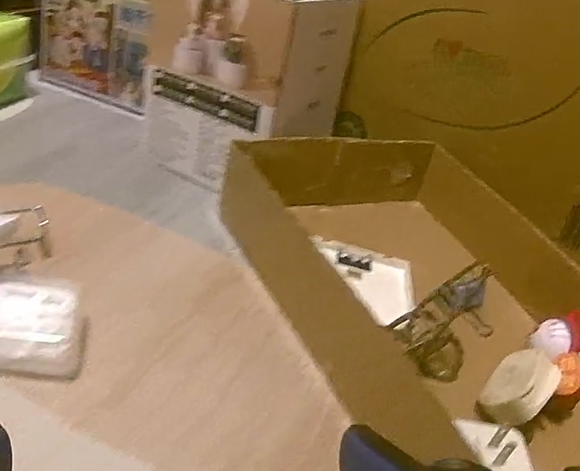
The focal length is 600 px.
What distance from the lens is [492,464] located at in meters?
0.28

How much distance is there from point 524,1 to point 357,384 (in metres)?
0.36

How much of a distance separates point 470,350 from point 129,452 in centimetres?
25.0

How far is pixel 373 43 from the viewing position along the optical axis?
54.1 centimetres

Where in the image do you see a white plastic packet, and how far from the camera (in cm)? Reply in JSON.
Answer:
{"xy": [10, 329], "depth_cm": 29.8}

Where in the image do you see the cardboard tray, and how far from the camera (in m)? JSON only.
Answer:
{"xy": [320, 292], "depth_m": 0.351}

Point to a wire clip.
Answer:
[25, 239]

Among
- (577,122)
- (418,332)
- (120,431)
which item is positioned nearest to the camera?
(120,431)

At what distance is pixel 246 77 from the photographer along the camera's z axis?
461mm

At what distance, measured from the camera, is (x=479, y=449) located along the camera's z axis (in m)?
0.29

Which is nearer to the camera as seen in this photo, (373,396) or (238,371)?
(373,396)

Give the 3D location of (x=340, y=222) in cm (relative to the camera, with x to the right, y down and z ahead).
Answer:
(4.3, -1.2, 51.4)

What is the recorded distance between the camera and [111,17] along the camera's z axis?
59.0cm

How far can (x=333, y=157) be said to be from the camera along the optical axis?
50.6 cm

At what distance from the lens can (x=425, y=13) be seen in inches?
19.99

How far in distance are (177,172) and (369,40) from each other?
219 mm

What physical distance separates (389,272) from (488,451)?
0.647 ft

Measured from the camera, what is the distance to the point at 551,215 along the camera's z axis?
532 mm

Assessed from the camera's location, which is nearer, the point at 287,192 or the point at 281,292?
the point at 281,292

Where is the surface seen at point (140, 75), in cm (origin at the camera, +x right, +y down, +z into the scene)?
(-15.3, -17.2, 60.6)
